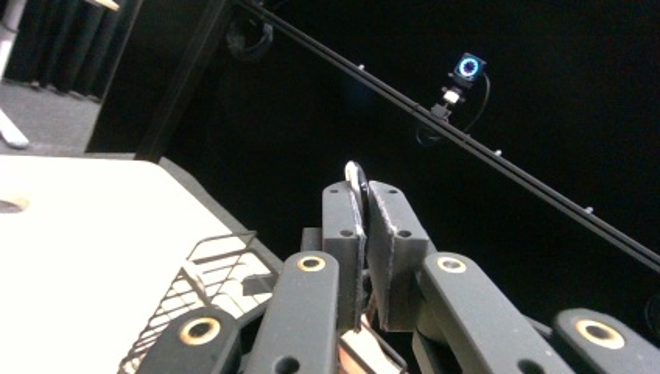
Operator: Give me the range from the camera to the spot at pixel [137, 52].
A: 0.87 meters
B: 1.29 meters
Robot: B: 1.29 meters
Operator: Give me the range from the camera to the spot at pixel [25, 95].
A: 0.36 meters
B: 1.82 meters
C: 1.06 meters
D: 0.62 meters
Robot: B: 1.82 meters
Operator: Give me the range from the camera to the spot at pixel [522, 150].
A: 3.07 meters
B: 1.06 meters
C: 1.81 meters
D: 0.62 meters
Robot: B: 1.06 meters
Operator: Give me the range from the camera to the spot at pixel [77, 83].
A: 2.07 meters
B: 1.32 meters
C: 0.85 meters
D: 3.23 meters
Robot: A: 2.07 meters
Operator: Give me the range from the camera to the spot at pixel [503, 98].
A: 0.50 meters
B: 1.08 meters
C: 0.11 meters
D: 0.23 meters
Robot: B: 1.08 meters
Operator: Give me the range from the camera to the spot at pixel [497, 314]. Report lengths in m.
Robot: 0.06 meters
